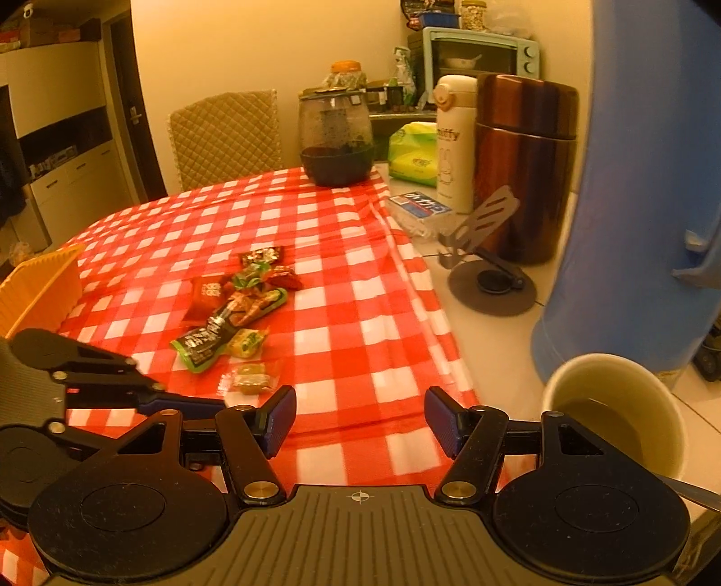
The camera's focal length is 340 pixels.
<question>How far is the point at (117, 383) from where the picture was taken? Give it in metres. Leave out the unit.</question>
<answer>0.148</answer>
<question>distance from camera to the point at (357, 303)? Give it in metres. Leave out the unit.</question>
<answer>0.297</answer>
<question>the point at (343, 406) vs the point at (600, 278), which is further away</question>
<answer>point at (343, 406)</answer>
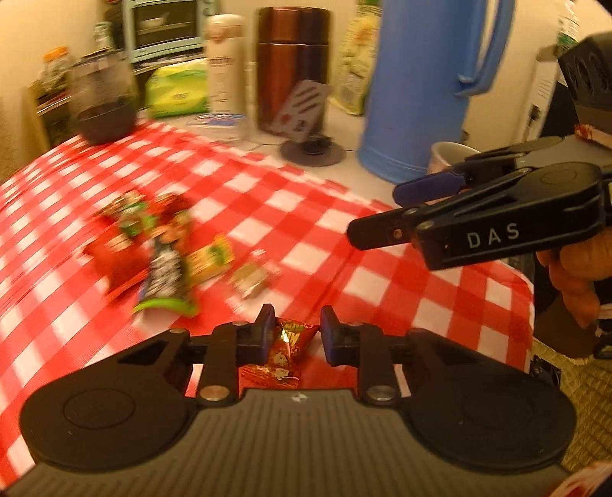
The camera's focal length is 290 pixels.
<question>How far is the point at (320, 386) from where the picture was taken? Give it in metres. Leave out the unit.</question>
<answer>0.148</answer>
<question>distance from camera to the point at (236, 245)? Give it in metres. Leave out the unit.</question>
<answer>0.231</answer>
